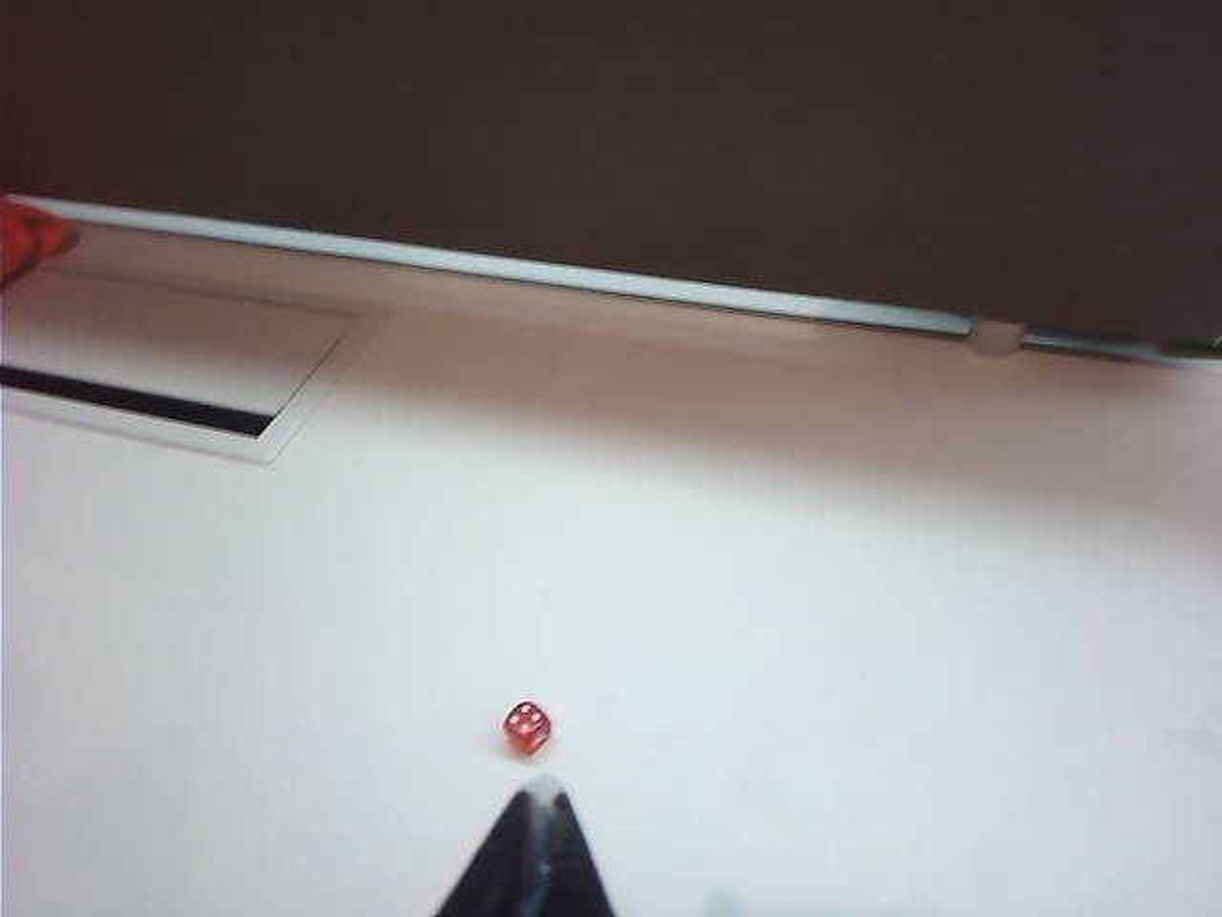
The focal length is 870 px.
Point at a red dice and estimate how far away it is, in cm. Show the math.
Pixel: (529, 726)
Edges: (510, 712), (545, 748)
Size in pixels = √((545 − 510)² + (748 − 712)²) = 50 px
Real size ≈ 1.7 cm
Distance = focal length × real size ÷ size in pixels = 870 × 1.7 ÷ 50 = 29.6 cm
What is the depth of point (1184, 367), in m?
0.40
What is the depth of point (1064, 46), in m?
0.31
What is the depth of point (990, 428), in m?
0.39
